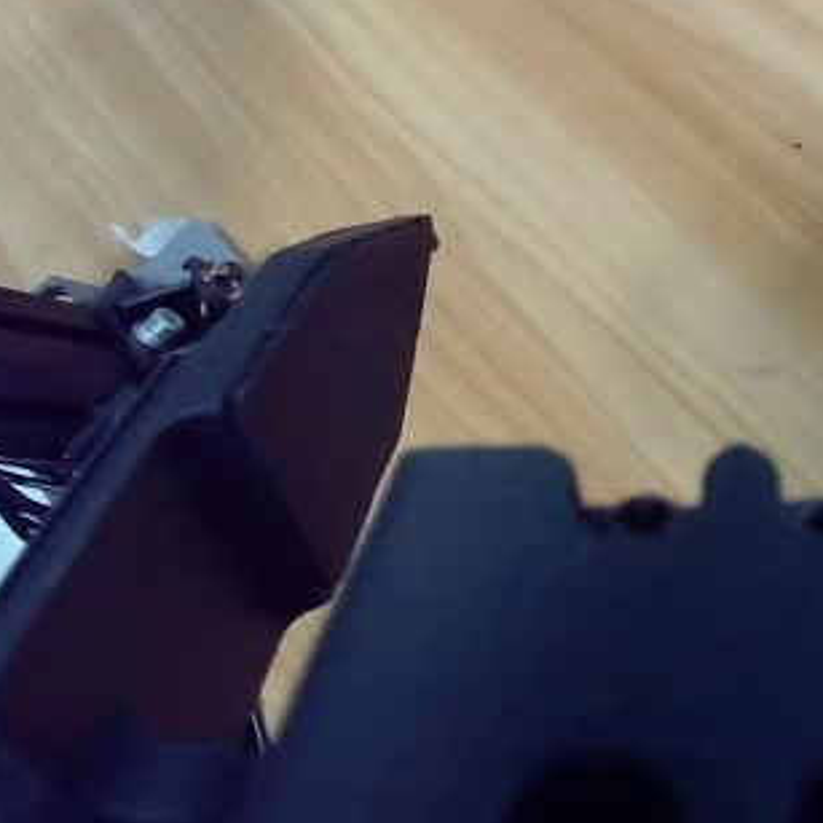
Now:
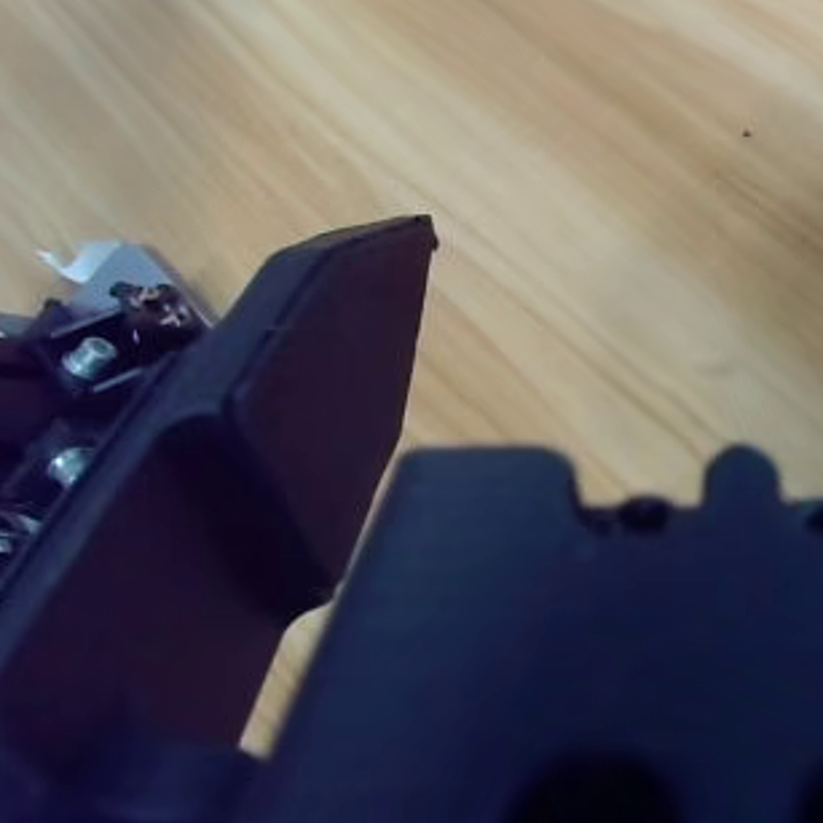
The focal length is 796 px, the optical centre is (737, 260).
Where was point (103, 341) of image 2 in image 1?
[172, 313]
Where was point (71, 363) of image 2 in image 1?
[140, 331]
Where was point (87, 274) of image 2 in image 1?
[155, 249]
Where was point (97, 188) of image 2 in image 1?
[169, 167]
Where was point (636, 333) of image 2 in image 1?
[683, 332]
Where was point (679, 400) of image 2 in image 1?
[721, 399]
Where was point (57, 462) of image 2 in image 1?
hidden
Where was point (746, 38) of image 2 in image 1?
[802, 54]
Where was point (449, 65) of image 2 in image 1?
[513, 66]
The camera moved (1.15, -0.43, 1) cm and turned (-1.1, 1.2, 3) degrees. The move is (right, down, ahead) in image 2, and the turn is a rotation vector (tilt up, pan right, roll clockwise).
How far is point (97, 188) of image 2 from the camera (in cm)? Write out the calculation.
In image 1: (169, 167)
Lens distortion: small
Corrected for the turn = (169, 167) rotated by (1.1, -1.2, -3) degrees = (138, 181)
Shift in x = 138 − 97 = 41 px
Pixels from centre = 138 − 737 = -599 px
Depth = (focal length × move right − pixels from centre × move ahead) / shift = (796 × 1.15 − (-599) × 1) / 41 = (915.4 − (-599)) / 41 = 1514.4 / 41 = 36.9 cm
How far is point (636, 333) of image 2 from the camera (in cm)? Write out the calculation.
In image 1: (683, 332)
Lens distortion: small
Corrected for the turn = (683, 332) rotated by (1.1, -1.2, -3) degrees = (670, 320)
Shift in x = 670 − 636 = 34 px
Pixels from centre = 670 − 737 = -67 px
Depth = (focal length × move right − pixels from centre × move ahead) / shift = (796 × 1.15 − (-67) × 1) / 34 = (915.4 − (-67)) / 34 = 982.4 / 34 = 28.9 cm
